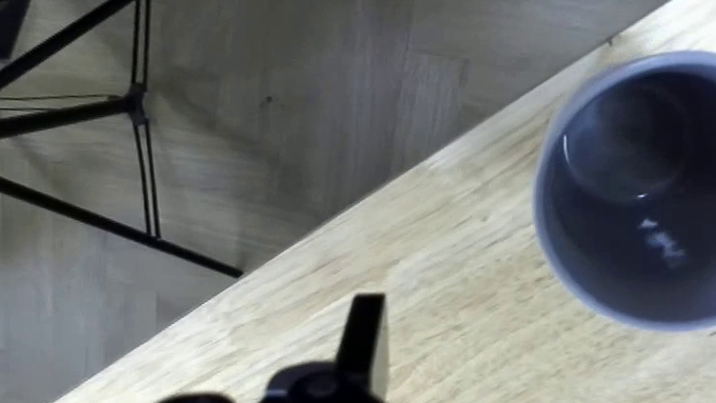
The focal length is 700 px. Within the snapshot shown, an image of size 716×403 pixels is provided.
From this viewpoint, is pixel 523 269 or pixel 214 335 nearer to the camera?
pixel 523 269

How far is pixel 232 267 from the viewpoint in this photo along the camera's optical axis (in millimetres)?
1165

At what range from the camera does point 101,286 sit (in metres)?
1.262

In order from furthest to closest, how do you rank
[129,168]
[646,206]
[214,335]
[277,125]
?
[129,168] → [277,125] → [214,335] → [646,206]

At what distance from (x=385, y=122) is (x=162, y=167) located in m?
0.375

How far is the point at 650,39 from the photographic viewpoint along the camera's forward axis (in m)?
0.302

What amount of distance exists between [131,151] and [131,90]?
118 millimetres

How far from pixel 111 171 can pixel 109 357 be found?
0.340 meters

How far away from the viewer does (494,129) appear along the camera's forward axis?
0.329 metres

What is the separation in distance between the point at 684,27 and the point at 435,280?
0.166m

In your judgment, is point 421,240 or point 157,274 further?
point 157,274

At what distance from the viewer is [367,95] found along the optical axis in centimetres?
104.7

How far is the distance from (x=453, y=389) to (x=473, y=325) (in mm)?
39

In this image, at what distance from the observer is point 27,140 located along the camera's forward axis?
4.021 feet

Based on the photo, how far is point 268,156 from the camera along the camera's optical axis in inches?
43.80

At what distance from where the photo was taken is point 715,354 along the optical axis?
1.065ft

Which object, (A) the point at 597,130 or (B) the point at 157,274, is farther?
(B) the point at 157,274

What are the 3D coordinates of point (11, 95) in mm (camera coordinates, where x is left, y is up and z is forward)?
(542, 165, 1199)

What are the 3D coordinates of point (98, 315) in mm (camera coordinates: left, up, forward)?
(446, -201, 1276)

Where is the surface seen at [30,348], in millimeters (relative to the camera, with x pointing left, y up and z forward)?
(582, -266, 1332)

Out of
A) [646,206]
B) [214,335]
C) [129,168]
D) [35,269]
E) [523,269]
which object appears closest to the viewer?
[646,206]

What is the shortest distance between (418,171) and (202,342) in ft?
0.511

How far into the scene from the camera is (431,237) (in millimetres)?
347
